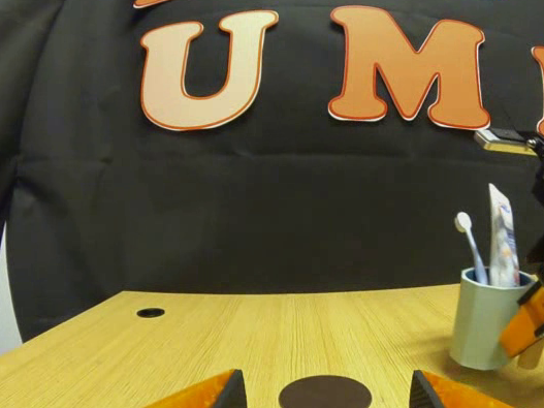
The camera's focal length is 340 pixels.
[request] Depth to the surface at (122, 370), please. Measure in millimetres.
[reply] Around 345 millimetres
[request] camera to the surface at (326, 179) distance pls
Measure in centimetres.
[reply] Around 67.7 centimetres
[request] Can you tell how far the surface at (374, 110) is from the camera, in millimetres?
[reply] Around 652 millimetres
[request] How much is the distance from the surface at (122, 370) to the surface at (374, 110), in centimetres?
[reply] Around 69.3 centimetres
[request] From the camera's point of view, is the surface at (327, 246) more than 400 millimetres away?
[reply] Yep
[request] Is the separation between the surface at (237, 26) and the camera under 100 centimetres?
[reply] Yep
